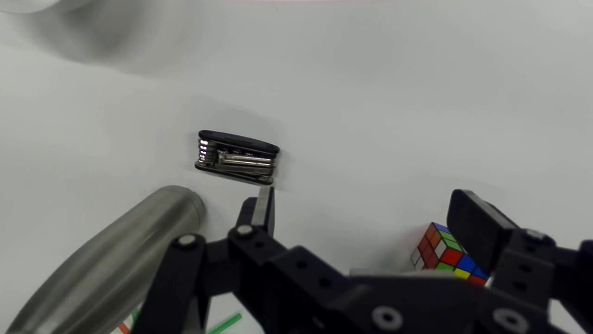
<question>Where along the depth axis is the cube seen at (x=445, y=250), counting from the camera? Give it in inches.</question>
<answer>12.5 inches</answer>
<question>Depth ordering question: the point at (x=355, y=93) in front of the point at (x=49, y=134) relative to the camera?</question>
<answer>Yep</answer>
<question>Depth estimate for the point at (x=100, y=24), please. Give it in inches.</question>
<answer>13.4 inches</answer>
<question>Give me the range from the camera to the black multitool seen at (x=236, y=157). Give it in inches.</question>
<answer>13.2 inches</answer>
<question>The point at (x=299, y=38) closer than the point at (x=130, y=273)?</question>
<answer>Nope</answer>
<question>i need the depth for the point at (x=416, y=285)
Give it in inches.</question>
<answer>3.4 inches</answer>
